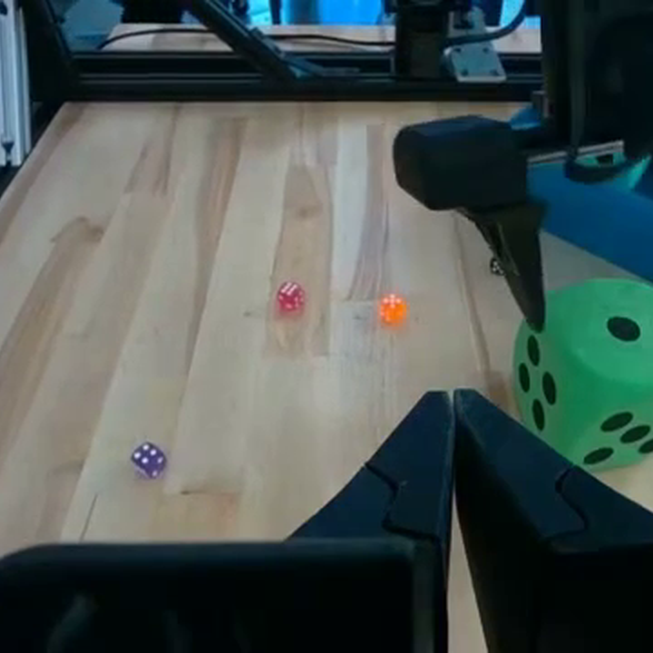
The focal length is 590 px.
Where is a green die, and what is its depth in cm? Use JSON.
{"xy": [614, 381], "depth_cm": 27.8}
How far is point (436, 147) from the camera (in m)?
0.218
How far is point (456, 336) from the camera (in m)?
0.396
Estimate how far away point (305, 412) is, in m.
0.352
